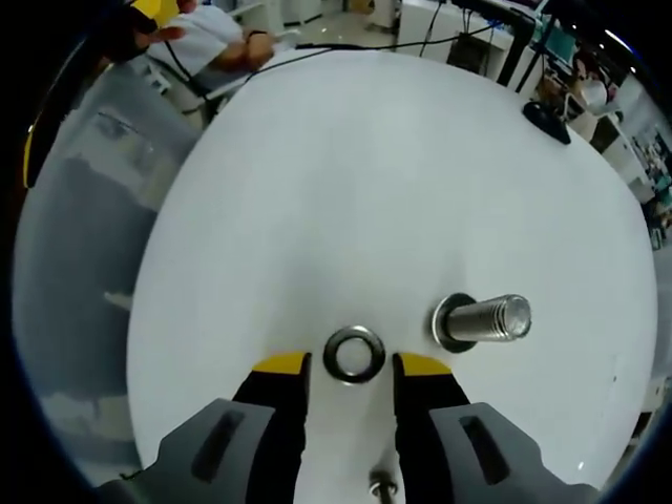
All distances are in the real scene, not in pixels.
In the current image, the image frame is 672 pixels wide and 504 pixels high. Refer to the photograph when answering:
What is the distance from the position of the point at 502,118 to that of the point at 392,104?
0.16 metres

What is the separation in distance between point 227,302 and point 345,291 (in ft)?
0.26

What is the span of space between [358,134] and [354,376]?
0.604 ft

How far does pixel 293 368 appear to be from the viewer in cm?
8.9

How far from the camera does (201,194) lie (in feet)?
0.53

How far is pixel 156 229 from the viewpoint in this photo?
0.15 metres

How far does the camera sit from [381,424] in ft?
0.35

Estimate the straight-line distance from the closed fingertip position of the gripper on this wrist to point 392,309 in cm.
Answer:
4.0

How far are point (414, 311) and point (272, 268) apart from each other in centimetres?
9.3

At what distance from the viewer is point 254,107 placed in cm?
19.7

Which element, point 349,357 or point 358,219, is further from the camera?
point 358,219

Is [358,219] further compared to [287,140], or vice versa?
[287,140]

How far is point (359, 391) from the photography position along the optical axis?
0.11 m

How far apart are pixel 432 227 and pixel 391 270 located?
0.04 metres

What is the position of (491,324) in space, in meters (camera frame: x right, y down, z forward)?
(0.057, 0.026, 0.069)

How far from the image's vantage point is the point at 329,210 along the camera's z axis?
150 mm

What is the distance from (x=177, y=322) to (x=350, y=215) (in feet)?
0.49

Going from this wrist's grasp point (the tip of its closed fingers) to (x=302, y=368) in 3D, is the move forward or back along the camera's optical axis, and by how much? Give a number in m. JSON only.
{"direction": "back", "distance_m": 0.035}

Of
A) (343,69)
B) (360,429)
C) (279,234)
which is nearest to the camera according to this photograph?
(360,429)

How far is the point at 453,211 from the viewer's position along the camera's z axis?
147 mm

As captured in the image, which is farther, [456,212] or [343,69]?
[343,69]

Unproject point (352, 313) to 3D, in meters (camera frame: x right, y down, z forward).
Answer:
(0.006, 0.034, 0.128)

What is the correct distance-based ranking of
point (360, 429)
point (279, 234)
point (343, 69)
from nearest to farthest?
point (360, 429) → point (279, 234) → point (343, 69)

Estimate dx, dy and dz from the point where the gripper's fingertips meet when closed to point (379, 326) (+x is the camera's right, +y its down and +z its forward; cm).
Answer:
(1.8, -2.1, 0.0)

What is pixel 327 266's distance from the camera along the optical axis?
0.14 m

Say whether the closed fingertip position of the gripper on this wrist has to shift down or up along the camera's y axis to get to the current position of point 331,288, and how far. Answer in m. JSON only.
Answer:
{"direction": "up", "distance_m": 0.043}

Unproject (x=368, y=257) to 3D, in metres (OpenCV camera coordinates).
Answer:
(0.016, 0.001, 0.138)
